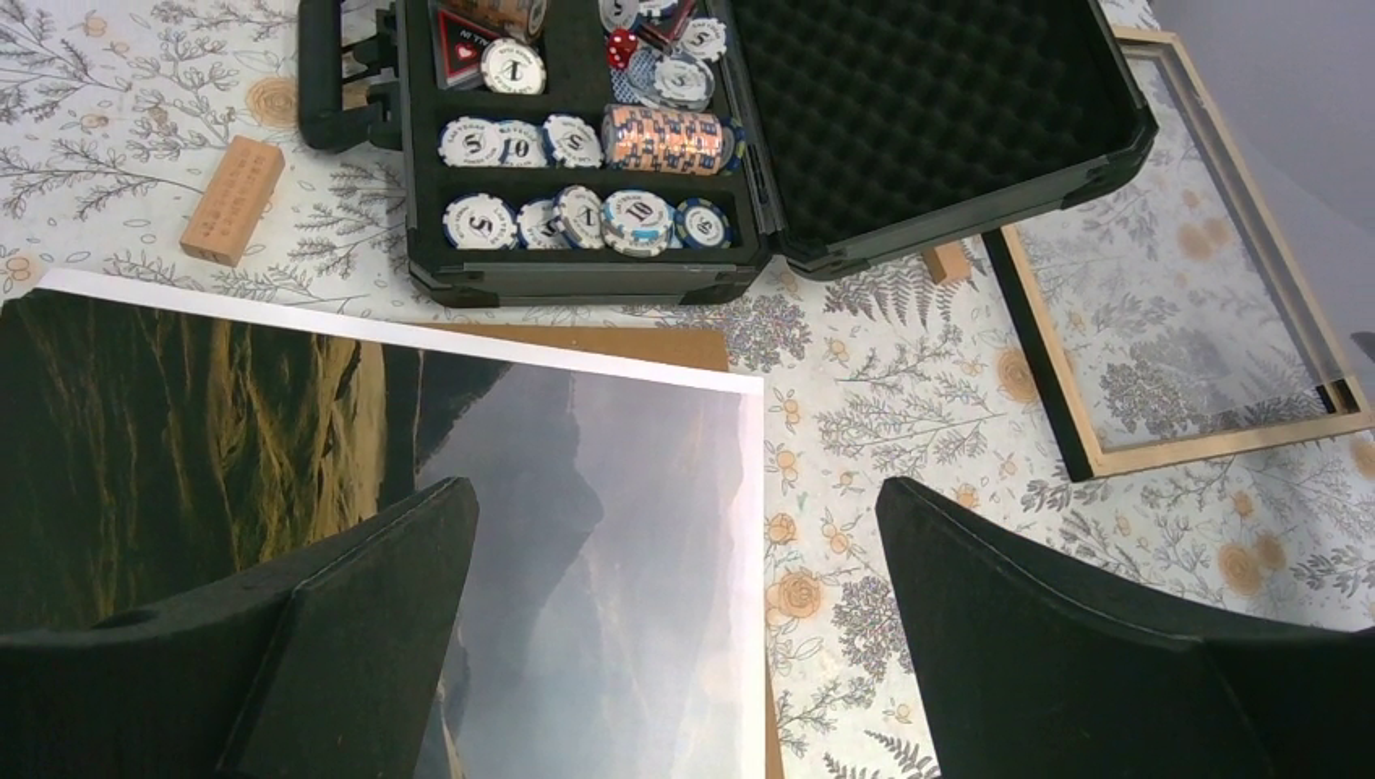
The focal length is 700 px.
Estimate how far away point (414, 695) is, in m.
0.114
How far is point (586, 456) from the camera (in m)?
0.397
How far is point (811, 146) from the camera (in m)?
0.447
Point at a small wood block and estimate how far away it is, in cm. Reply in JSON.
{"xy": [245, 177], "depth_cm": 38.5}
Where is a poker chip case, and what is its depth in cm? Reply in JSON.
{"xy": [947, 117], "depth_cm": 41.9}
